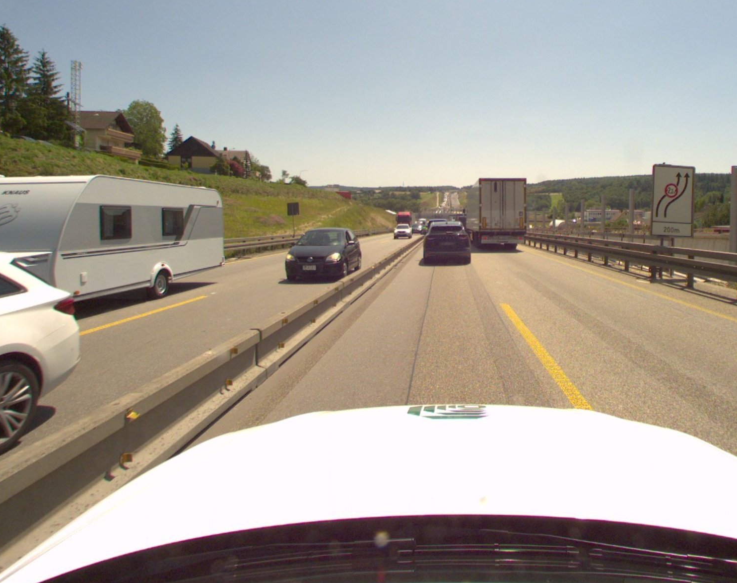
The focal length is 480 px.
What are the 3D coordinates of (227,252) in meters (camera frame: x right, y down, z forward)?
(-3.83, -1.15, 14.29)

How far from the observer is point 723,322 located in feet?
22.0

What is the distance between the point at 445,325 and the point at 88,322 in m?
4.40

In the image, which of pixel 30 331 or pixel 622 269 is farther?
pixel 622 269

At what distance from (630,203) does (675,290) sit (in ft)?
59.3

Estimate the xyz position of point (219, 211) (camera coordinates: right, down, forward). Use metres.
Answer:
(-3.98, -2.22, 13.83)

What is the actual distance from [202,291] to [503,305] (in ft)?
23.6

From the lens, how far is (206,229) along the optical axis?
43.1 ft

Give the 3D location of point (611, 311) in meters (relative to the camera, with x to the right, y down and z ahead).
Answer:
(4.18, 0.36, 7.83)

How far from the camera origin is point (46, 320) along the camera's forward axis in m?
4.08

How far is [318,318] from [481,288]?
4857mm

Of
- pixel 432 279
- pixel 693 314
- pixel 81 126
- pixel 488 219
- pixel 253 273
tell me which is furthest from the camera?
pixel 81 126

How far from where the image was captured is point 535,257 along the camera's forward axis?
19.7 metres

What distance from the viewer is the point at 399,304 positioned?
363 inches

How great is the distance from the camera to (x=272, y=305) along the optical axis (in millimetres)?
9721

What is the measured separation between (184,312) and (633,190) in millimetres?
24979

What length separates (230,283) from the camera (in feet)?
44.8

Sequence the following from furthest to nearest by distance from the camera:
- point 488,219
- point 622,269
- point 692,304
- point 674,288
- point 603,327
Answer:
point 488,219 → point 622,269 → point 674,288 → point 692,304 → point 603,327

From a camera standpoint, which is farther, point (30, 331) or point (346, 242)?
point (346, 242)

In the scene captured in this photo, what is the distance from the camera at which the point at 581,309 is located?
8171 mm

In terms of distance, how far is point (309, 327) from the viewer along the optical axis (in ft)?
22.7

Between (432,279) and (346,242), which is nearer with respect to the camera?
(432,279)

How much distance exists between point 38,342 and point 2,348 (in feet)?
1.03
